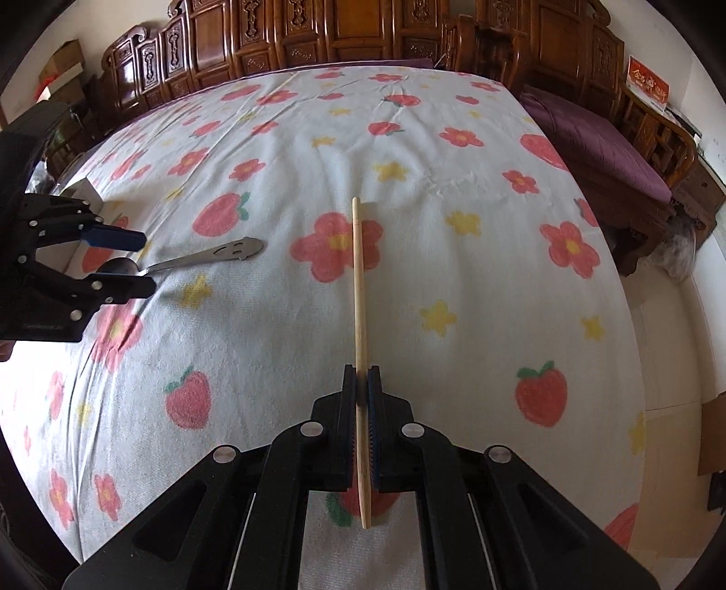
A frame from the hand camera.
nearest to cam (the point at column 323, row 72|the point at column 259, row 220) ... point at column 259, row 220
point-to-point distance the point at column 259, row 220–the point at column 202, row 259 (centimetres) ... 4.9
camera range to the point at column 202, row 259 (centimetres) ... 17.0
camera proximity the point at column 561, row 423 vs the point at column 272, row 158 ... point at column 561, row 423
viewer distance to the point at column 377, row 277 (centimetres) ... 15.5
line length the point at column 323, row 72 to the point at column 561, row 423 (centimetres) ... 58.5
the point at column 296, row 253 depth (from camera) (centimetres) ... 16.7
